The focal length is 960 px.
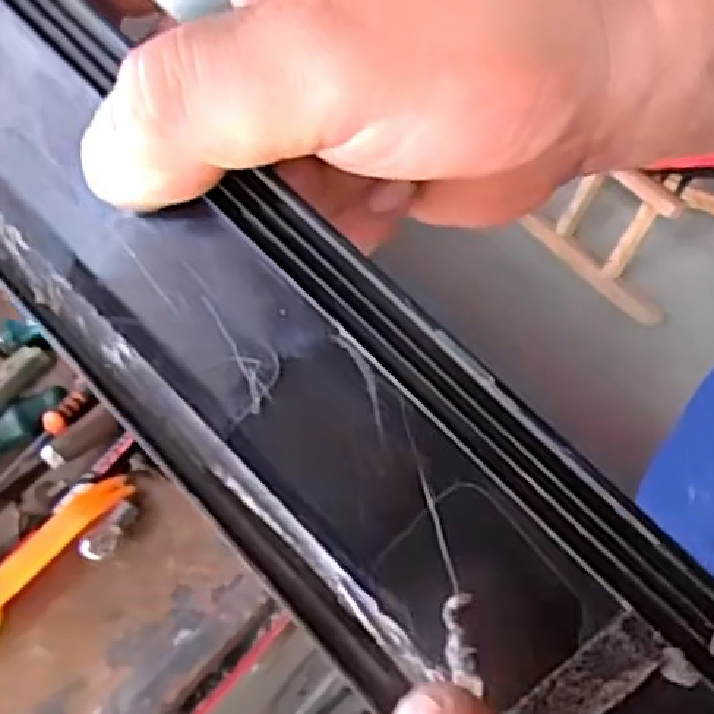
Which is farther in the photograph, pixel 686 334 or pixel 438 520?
pixel 686 334

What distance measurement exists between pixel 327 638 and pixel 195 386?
0.192 feet

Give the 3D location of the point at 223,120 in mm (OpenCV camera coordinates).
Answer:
(-24, -43, 183)

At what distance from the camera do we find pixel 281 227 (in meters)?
0.20

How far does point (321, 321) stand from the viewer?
0.19m

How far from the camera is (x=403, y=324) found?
184 millimetres

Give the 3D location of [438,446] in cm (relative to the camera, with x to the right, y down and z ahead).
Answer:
(1.6, 1.7, 17.8)

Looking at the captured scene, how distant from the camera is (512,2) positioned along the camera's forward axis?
0.605 feet

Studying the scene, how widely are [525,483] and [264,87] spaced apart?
85 mm

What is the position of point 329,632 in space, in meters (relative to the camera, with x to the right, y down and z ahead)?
(-0.004, 0.050, 0.175)

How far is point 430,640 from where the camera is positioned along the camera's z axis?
169 millimetres

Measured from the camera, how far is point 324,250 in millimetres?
194

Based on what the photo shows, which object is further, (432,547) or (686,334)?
(686,334)

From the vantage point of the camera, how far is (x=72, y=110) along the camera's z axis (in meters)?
0.22

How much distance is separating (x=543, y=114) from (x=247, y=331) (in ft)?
0.24

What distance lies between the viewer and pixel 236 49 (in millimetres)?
181

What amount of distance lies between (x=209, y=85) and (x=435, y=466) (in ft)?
0.26

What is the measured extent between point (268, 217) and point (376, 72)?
1.51 inches

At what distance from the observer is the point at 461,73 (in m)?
0.18
